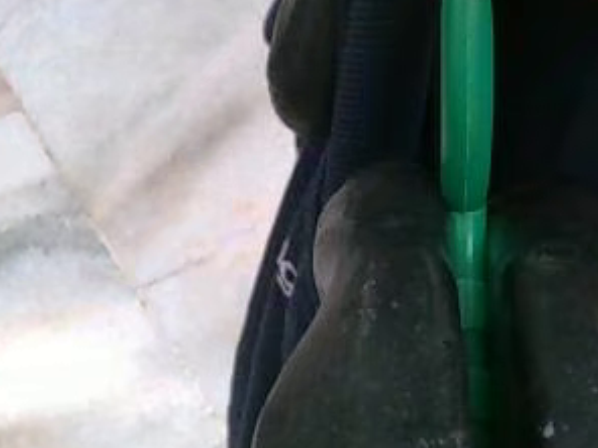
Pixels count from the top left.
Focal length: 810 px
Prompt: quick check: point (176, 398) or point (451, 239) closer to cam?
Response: point (451, 239)

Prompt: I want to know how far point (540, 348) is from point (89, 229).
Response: around 882 mm

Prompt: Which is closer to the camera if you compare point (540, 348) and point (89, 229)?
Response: point (540, 348)

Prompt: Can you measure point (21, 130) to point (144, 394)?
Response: around 358 mm

